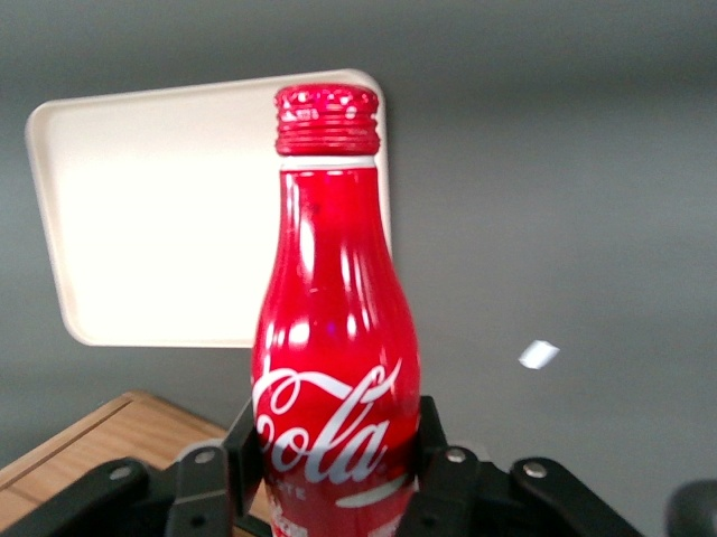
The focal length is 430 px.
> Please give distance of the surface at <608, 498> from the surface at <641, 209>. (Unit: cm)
29.3
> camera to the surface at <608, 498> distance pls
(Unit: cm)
43.6
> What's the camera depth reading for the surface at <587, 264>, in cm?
39.8
